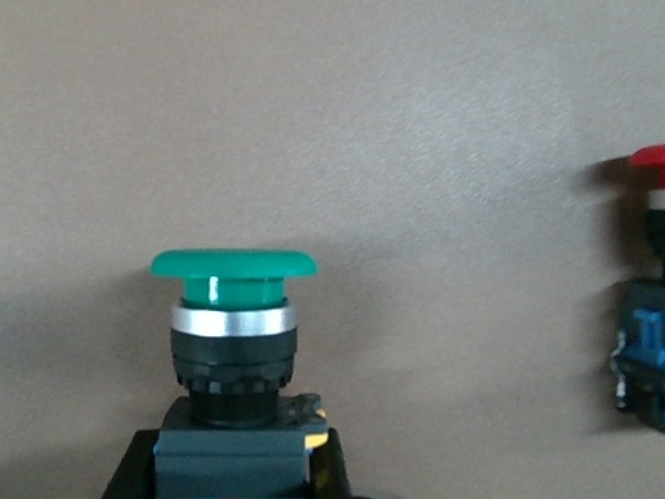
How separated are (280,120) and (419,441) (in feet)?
0.334

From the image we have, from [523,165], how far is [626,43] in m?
0.047

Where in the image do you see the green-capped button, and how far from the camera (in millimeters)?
[234, 272], 126 millimeters

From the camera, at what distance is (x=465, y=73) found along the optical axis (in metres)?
0.182

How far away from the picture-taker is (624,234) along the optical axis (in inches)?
7.35

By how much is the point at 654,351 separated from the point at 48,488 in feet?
0.569

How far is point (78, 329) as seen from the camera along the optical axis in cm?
17.2

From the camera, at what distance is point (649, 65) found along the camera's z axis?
187 millimetres

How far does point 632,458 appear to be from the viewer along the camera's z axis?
18.8 centimetres

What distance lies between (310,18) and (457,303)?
94 millimetres

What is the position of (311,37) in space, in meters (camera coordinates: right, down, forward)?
(-0.006, -0.062, 0.177)

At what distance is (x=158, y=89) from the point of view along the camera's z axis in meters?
0.173

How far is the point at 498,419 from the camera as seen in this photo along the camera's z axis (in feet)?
0.604

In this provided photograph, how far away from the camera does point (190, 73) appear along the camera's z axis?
6.85 inches

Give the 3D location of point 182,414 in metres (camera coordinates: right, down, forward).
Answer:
(-0.034, 0.037, 0.136)
